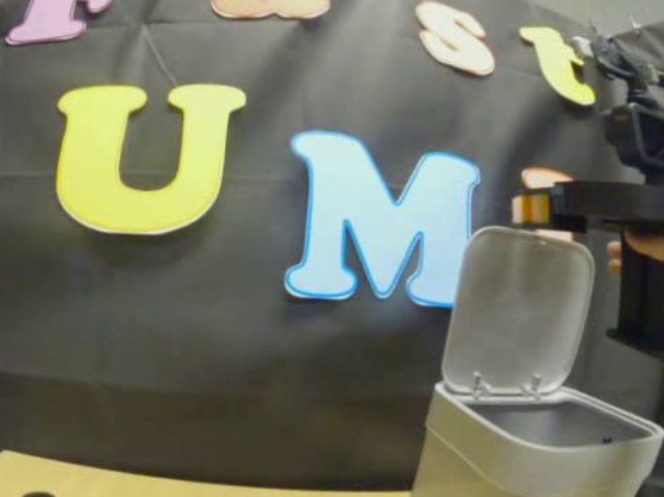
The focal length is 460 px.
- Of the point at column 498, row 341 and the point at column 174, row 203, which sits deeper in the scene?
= point at column 174, row 203
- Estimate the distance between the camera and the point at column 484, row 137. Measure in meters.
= 0.844
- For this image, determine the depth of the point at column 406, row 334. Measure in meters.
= 0.763
